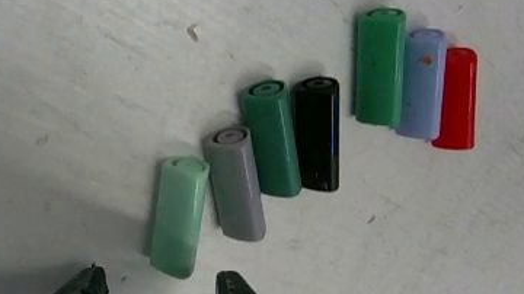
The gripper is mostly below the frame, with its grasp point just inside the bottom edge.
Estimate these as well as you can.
The axial distance from the jaws to the grey cap at column 227, row 147 is 2.3 cm.
The axial distance from the jaws to the small blue pen cap at column 425, row 48 is 5.5 cm.
The axial distance from the jaws to the green pen cap at column 267, row 102 is 3.1 cm.
The axial distance from the jaws to the red cap at column 457, row 124 is 5.2 cm.
Measured sideways from the fingers, the position of the grey cap at column 227, row 147 is 1.7 cm to the right.
In the left-right direction, the small blue pen cap at column 425, row 48 is displaced from the claw by 7.3 cm to the right.
